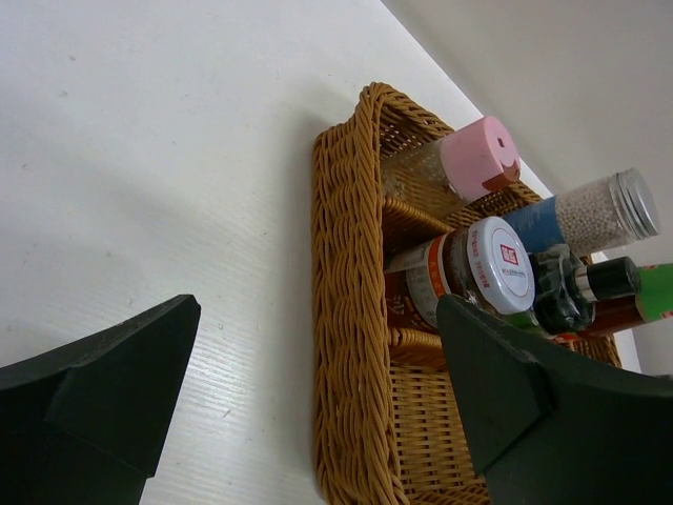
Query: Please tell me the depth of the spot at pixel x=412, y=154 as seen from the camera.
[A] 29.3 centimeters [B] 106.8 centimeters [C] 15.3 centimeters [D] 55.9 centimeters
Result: [A] 29.3 centimeters
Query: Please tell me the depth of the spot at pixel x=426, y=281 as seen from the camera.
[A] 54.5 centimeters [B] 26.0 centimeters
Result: [B] 26.0 centimeters
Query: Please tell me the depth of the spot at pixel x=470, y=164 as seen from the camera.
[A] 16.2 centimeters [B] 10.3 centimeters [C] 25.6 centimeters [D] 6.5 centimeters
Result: [C] 25.6 centimeters
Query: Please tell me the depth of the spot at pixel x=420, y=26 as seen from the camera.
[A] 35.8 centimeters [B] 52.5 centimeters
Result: [B] 52.5 centimeters
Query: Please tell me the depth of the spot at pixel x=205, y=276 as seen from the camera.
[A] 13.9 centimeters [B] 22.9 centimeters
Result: [B] 22.9 centimeters
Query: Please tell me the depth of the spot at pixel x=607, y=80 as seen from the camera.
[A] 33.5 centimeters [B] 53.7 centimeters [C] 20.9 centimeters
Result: [B] 53.7 centimeters
